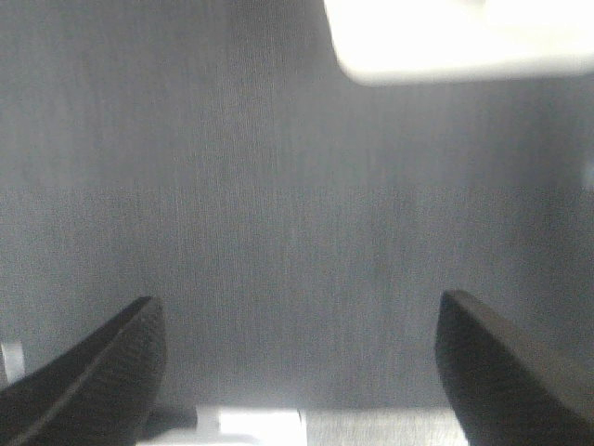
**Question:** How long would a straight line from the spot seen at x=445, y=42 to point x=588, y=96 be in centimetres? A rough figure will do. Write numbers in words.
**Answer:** Twelve centimetres

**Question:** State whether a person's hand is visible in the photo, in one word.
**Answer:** No

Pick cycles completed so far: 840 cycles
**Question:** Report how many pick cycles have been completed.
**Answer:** 840 pick cycles have been completed.

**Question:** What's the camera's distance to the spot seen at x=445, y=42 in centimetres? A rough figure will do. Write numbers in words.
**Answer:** Thirty-seven centimetres

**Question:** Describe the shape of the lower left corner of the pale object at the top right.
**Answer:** a rounded corner

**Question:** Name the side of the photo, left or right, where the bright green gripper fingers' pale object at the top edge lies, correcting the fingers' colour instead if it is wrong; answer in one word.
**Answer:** Black

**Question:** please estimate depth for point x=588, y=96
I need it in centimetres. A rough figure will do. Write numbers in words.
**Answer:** Thirty-six centimetres

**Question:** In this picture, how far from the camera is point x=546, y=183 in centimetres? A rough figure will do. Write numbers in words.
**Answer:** Thirty-six centimetres

